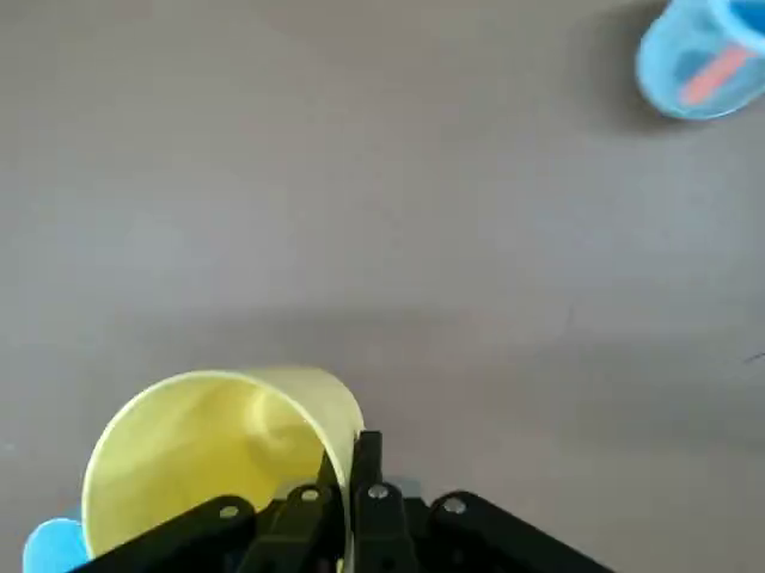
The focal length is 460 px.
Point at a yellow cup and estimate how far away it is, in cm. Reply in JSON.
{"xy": [200, 436], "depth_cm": 17.5}
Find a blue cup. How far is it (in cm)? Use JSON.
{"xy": [702, 53], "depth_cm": 24.6}
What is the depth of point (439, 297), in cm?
34.7
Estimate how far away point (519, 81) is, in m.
0.33
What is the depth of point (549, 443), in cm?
33.6
